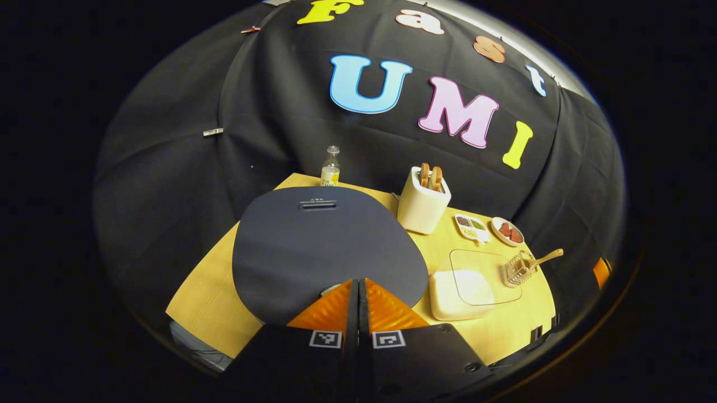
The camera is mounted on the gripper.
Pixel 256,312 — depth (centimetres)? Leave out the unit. 10.9
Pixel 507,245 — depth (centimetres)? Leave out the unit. 55.5
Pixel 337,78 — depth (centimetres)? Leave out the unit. 54.2
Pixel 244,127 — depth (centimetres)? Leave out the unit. 64.1
